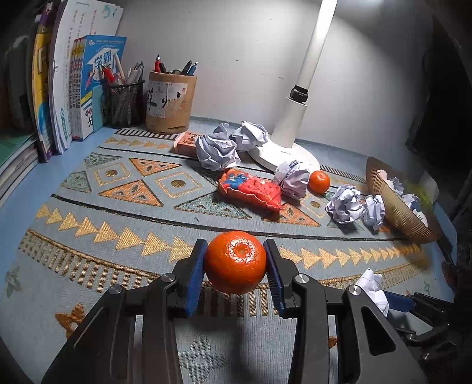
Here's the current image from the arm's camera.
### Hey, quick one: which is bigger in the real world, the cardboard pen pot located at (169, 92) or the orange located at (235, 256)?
cardboard pen pot

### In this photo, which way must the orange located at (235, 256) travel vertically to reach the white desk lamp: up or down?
up

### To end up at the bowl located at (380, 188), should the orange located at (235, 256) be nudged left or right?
right

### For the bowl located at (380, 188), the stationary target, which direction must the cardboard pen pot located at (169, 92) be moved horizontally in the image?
right

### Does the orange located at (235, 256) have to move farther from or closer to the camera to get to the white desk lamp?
farther

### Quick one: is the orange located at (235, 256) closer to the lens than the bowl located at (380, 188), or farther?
closer

